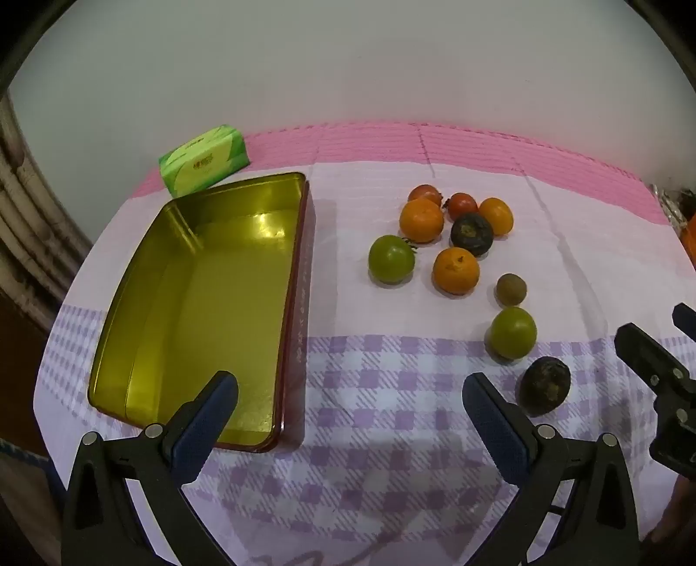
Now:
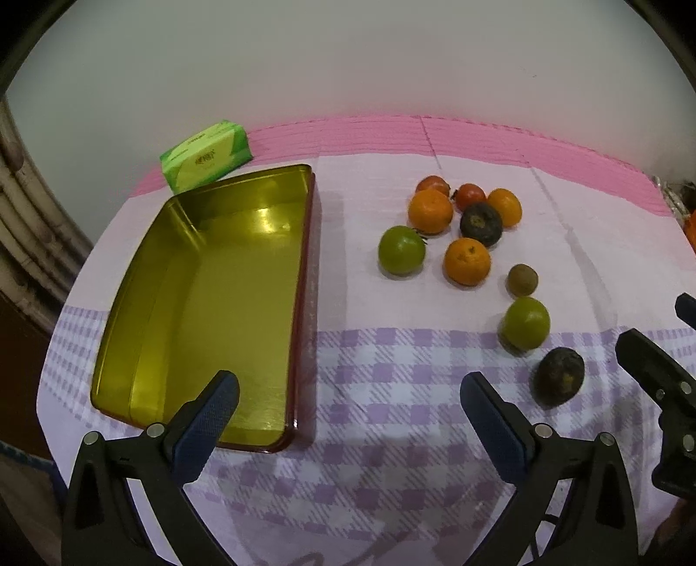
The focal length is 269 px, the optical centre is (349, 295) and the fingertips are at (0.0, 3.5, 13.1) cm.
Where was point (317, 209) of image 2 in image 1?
[310, 216]
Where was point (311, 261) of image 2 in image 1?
[303, 268]
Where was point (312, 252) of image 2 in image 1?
[304, 259]
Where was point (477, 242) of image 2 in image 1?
[467, 251]
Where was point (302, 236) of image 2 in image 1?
[294, 244]
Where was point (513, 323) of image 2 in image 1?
[500, 332]
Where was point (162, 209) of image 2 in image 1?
[161, 212]
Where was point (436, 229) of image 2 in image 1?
[427, 238]
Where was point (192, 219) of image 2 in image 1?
[189, 223]
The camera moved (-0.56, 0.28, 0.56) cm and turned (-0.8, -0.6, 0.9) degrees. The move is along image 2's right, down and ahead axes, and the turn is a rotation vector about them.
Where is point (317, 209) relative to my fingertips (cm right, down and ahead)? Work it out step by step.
Same point in image 1: (310, 216)
Lens distortion: small
With the camera's turn undone = (310, 216) rotated by (0.8, 0.6, -0.9) degrees = (311, 213)
Parallax in x = 311 − 317 = -6 px, too small to triangulate
Estimated depth ≈ 22.4 cm
Right of the camera ≈ -2.8 cm
Down from the camera ≈ -7.5 cm
From the fingertips = (right, down, depth) − fingertips = (-2.8, -7.5, 22.4) − (0.0, 3.5, 13.1) = (-2.8, -11.0, 9.3) cm
Is that point where the fingertips would close? no
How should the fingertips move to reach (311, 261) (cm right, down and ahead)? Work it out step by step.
Same point in image 1: (303, 268)
Lens distortion: small
With the camera's turn undone = (303, 268) rotated by (0.8, 0.6, -0.9) degrees = (305, 265)
Parallax in x = 305 − 311 = -6 px, too small to triangulate
Estimated depth ≈ 18.2 cm
Right of the camera = (x − centre x) × depth ÷ focal length = (311 − 349) × 18.2 ÷ 269 = -2.6 cm
Down from the camera = (y − centre y) × depth ÷ focal length = (261 − 295) × 18.2 ÷ 269 = -2.3 cm
From the fingertips = (right, down, depth) − fingertips = (-2.6, -2.3, 18.2) − (0.0, 3.5, 13.1) = (-2.6, -5.8, 5.1) cm
Is that point where the fingertips would close? no
